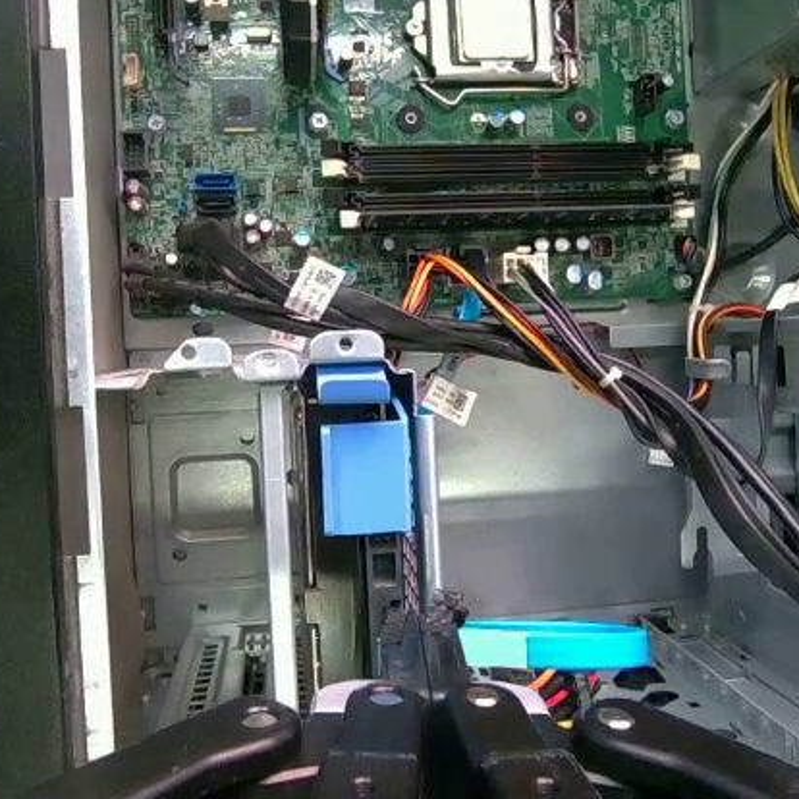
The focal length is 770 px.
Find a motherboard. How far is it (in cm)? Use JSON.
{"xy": [383, 70], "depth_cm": 32.1}
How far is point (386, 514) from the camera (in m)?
0.179
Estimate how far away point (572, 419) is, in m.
0.348
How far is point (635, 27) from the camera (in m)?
0.335
